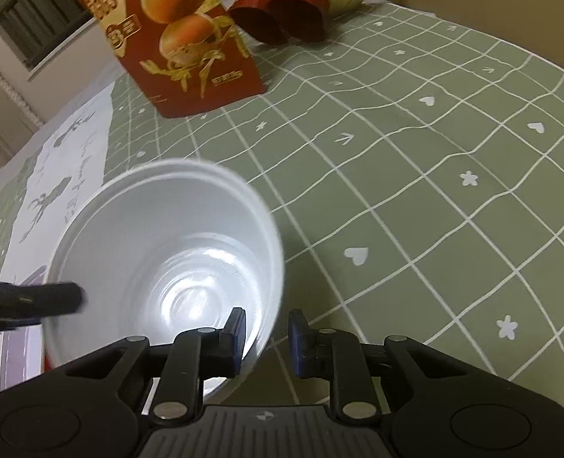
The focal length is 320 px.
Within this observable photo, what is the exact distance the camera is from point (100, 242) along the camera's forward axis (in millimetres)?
154

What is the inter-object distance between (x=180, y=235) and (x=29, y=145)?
1189 millimetres

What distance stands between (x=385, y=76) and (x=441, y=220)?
195 millimetres

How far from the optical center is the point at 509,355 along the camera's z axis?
130mm

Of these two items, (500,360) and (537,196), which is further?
(537,196)

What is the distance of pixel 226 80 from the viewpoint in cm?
37.6

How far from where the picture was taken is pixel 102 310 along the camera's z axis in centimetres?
15.1

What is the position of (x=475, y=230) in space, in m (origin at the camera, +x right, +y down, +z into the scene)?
(0.124, 0.000, 0.179)

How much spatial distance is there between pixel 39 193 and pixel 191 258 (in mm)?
581

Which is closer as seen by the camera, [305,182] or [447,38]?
[305,182]

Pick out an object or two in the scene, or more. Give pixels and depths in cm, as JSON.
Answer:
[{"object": "green checked tablecloth", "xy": [433, 174], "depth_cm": 21.5}, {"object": "white paper bowl", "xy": [171, 260], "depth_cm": 16.5}, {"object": "red snack bag", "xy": [174, 31], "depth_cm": 33.3}]

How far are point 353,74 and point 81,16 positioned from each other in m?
2.019

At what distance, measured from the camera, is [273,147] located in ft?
0.976

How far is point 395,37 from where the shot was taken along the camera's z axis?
0.352m

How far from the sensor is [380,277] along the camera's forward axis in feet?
0.613

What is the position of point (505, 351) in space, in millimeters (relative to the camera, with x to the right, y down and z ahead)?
(121, 64, 133)

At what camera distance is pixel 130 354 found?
0.244 feet

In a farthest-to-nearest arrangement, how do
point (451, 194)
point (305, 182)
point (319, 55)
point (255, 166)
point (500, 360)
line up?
point (319, 55) → point (255, 166) → point (305, 182) → point (451, 194) → point (500, 360)
